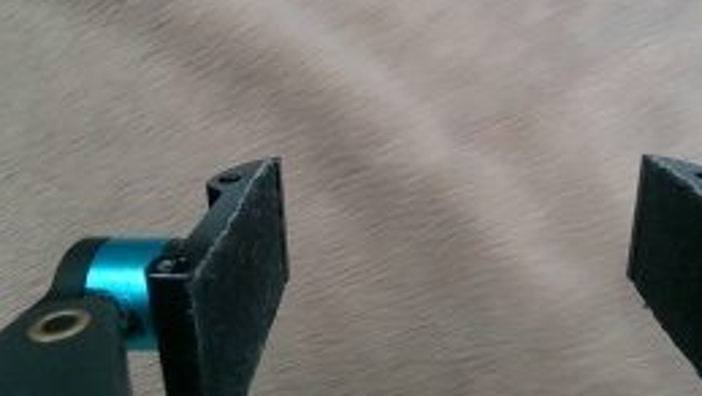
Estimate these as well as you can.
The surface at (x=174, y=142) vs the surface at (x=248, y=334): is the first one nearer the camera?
no
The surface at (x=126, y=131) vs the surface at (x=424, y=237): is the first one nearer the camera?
no
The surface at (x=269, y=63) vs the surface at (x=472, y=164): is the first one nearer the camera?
no
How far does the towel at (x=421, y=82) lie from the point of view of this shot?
around 21.3 cm
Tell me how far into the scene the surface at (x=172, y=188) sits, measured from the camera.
around 20.2 cm
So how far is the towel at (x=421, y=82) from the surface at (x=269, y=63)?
around 5.9 cm
